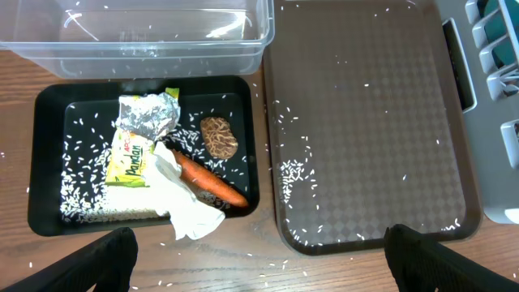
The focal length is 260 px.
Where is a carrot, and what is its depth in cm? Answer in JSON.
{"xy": [197, 175], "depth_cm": 33.8}
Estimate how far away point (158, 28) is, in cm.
40.1
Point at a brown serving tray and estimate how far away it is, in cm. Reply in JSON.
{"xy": [362, 93], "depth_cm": 40.7}
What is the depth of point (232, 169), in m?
0.367
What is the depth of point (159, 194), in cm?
29.3
